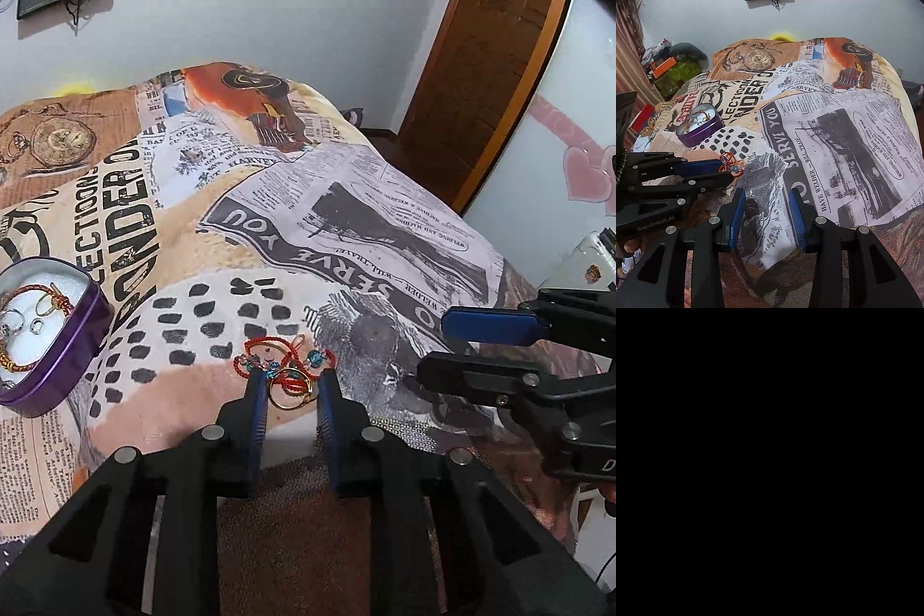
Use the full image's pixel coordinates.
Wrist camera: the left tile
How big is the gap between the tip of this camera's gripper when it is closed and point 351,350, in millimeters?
30

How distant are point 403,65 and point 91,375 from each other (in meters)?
2.240

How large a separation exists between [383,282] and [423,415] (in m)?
0.081

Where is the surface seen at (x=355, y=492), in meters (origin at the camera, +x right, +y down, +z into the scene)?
(0.013, 0.050, 0.067)

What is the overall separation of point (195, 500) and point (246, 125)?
1.453 feet

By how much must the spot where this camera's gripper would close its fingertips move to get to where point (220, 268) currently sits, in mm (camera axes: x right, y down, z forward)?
(-40, -54, 18)

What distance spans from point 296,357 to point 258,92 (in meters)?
0.589

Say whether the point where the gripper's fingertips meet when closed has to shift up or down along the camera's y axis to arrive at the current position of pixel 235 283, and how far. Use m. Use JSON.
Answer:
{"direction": "up", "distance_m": 0.046}

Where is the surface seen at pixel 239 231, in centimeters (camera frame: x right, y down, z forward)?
(-4.2, -4.7, 17.2)

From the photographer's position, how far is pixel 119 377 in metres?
0.108

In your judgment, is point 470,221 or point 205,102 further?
point 470,221

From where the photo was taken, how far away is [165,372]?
0.368ft

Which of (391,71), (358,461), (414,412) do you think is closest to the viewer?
(358,461)

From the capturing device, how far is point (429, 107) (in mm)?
1492

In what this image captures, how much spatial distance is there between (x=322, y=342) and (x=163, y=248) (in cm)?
12.4

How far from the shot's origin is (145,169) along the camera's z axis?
0.229 meters

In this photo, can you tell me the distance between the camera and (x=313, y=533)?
0.266 ft

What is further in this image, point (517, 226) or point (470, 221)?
point (470, 221)

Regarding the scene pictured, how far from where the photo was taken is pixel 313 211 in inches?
9.15

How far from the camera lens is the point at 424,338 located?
146 mm

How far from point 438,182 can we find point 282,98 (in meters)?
1.570

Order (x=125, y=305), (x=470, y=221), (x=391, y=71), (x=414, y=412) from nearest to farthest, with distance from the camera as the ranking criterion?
(x=414, y=412) < (x=125, y=305) < (x=470, y=221) < (x=391, y=71)

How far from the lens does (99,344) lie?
0.143m

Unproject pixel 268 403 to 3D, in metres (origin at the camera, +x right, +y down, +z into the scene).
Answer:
(-0.016, 0.039, 0.113)

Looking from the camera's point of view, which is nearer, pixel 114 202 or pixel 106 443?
pixel 106 443

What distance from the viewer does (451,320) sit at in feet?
0.464

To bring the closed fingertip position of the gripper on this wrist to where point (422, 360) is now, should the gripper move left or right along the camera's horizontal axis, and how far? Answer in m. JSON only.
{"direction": "right", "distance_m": 0.054}
